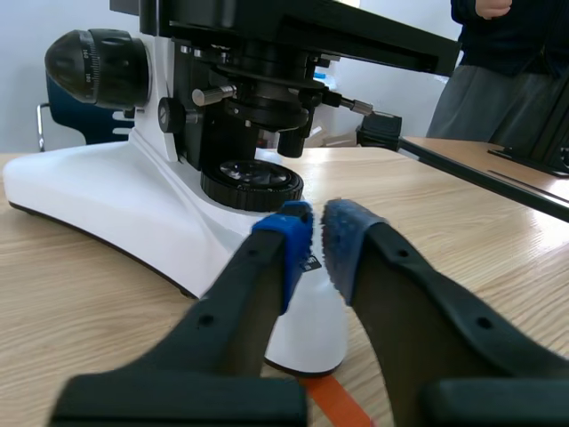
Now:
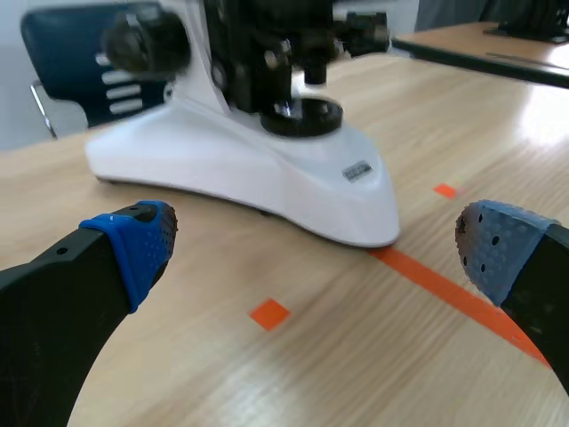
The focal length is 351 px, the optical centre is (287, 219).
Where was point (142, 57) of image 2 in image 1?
[86, 78]
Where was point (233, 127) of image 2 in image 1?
[171, 179]
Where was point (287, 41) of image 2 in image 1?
[234, 83]
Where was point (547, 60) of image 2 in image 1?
[548, 189]
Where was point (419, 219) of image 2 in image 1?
hidden
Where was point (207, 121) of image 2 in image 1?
[149, 166]
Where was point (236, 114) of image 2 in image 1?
[181, 165]
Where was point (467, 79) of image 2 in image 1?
[466, 190]
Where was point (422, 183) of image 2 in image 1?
hidden
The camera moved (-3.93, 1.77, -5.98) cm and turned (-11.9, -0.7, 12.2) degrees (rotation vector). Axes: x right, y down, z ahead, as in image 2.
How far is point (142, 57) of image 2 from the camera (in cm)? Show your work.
Same point in image 1: (86, 78)
Lens distortion: small
Corrected for the turn = (86, 78) rotated by (11.9, 0.7, -12.2) degrees = (36, 39)
Disparity in x = 36 - 142 = -106 px
Pixels from centre = 36 - 287 = -251 px
Depth = (focal length * move right - pixels from centre * move ahead) / disparity = (351 * (-3.93) - (-251) * (-5.98)) / (-106) = (-1379.43 - 1500.98) / (-106) = -2880.41 / (-106) = 27.2 cm
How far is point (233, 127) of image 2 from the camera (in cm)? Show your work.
Same point in image 1: (171, 179)
Lens distortion: small
Corrected for the turn = (171, 179) rotated by (11.9, 0.7, -12.2) degrees = (157, 130)
Disparity in x = 157 - 233 = -76 px
Pixels from centre = 157 - 287 = -130 px
Depth = (focal length * move right - pixels from centre * move ahead) / disparity = (351 * (-3.93) - (-130) * (-5.98)) / (-76) = (-1379.43 - 777.4) / (-76) = -2156.83 / (-76) = 28.4 cm
